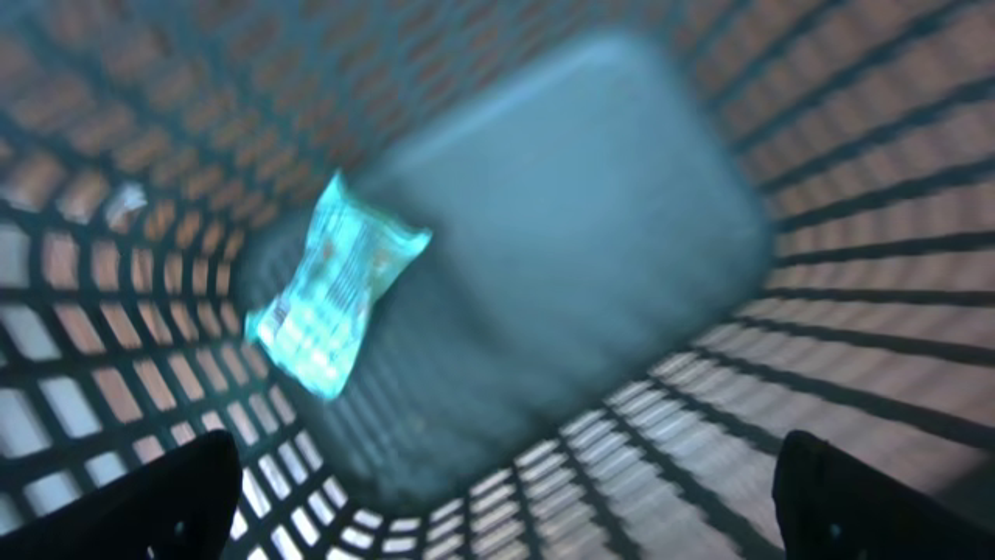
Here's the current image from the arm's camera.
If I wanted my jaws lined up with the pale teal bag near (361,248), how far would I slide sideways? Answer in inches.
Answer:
It's 3.6 inches to the left.
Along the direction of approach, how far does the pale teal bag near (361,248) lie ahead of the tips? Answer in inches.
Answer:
9.3 inches more.
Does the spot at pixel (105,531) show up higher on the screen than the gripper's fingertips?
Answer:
No.
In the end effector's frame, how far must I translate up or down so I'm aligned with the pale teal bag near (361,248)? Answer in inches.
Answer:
It's 2.1 inches down in the gripper's frame.
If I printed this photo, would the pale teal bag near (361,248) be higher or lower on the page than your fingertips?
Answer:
In the photo, the pale teal bag near (361,248) appears higher than the fingertips.
